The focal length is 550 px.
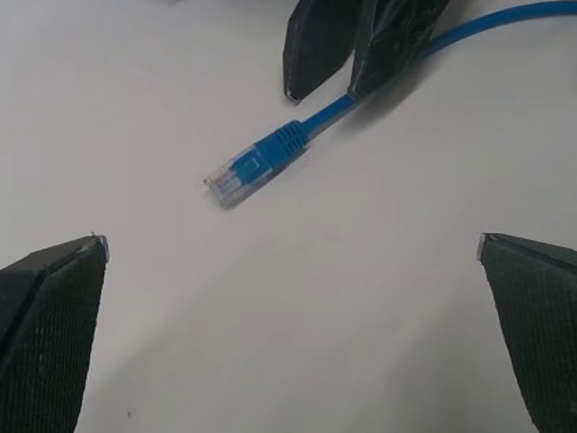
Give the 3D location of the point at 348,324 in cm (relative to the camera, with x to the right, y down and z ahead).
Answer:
(1.8, 3.3, 16.9)

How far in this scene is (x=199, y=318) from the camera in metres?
0.172

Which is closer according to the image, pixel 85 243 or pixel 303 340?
pixel 85 243

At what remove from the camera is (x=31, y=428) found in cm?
6.7

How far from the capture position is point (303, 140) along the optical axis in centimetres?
20.4

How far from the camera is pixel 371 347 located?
16.4 centimetres

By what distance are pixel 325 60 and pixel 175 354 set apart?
0.132m

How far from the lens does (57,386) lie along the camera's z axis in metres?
0.076

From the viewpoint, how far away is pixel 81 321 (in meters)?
0.087

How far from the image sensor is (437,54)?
0.239 metres

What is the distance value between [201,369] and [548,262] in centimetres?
10.7

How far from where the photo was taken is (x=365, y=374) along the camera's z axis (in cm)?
15.9

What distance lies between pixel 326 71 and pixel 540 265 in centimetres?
15.9

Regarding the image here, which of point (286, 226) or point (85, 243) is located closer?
point (85, 243)

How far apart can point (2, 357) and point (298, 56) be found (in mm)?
174

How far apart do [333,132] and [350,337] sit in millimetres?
88

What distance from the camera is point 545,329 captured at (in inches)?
3.29

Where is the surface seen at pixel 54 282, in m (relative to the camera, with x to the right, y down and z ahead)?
(-0.033, 0.009, 0.076)

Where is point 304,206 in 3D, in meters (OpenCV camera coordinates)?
(0.005, -0.004, 0.199)

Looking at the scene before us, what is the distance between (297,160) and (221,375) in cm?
8.9
